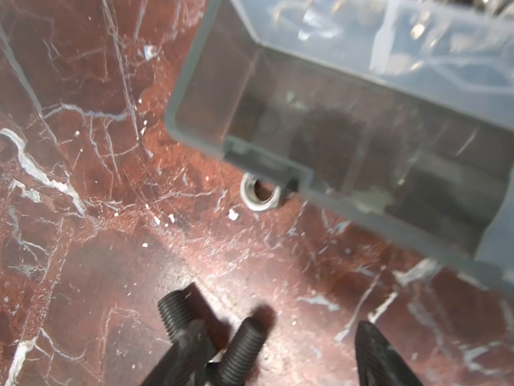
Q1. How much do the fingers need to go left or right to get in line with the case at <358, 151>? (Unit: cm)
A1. 4.5 centimeters right.

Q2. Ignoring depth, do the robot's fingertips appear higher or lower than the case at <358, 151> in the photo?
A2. Lower.

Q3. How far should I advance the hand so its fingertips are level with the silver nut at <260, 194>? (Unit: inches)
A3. 2.9 inches.

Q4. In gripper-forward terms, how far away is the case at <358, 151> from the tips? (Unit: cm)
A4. 7.1 centimeters.

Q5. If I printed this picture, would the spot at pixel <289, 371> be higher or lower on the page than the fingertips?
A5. Lower.

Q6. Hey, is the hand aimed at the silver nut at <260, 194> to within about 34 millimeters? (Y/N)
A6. Y.

